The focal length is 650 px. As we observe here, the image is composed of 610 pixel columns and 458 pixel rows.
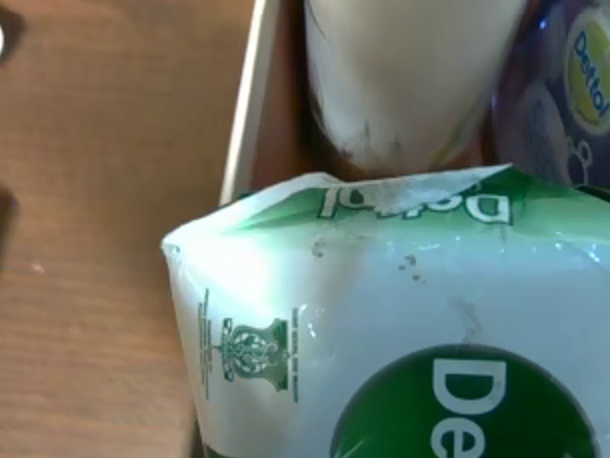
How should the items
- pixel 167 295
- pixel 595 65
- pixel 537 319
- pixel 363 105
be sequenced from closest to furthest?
pixel 537 319 → pixel 595 65 → pixel 363 105 → pixel 167 295

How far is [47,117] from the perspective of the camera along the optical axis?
0.219 m

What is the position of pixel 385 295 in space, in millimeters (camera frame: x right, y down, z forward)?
(8, 7, 64)

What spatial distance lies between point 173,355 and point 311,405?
5.29 inches

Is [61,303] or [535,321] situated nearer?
[535,321]

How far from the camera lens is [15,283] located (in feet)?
0.667

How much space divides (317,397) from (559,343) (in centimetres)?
2.5

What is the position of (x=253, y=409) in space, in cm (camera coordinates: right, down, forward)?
(-0.5, 1.9, 6.9)

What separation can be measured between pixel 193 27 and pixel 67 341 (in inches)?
4.19

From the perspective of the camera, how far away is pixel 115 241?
205mm

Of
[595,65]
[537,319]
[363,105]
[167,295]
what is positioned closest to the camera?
[537,319]

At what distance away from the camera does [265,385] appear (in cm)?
6.8

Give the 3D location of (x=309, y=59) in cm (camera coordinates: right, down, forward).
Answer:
(0.2, -3.7, 14.7)

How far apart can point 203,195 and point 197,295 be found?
140 millimetres

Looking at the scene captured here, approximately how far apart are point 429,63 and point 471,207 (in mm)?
58

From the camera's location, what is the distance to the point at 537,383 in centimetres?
6.0

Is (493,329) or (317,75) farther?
(317,75)

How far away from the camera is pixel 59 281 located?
203 mm

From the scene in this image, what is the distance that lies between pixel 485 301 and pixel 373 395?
15mm

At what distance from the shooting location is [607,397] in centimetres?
5.9

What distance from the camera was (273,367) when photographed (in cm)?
6.7

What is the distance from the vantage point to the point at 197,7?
228 mm

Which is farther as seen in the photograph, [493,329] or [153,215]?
[153,215]
